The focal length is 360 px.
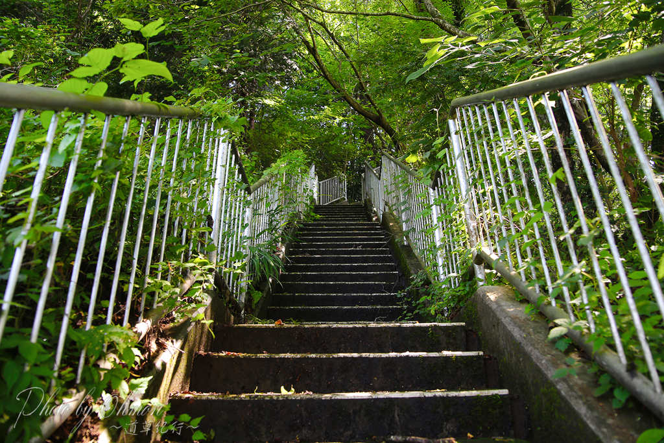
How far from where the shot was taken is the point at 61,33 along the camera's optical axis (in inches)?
238

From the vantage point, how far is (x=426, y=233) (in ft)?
9.23

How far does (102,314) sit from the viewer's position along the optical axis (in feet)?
4.40

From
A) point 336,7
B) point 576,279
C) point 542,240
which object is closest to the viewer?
point 576,279

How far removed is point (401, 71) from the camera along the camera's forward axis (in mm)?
4035

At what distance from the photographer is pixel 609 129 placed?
2.43 m

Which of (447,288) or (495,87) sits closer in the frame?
(447,288)

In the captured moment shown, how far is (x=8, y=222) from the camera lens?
87 centimetres

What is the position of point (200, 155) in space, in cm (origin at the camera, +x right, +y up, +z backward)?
(-75, 37, -202)

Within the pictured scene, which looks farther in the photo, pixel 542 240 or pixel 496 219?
pixel 496 219

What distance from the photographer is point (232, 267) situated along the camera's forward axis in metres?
2.68

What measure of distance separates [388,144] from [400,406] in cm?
760

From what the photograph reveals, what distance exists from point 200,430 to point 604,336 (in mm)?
1515

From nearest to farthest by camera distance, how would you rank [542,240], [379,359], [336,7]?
[542,240] < [379,359] < [336,7]

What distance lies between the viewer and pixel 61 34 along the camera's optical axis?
19.5 ft

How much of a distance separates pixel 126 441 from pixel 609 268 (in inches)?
72.2

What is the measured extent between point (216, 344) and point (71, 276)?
113 cm

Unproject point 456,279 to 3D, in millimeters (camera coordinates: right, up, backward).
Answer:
(920, -430, -2625)

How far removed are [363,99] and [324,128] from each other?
599 centimetres

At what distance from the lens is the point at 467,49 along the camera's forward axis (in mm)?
2297

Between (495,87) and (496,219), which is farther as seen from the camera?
(495,87)

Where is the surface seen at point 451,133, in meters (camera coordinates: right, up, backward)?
(0.81, 0.60, -2.42)

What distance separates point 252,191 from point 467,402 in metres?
2.47
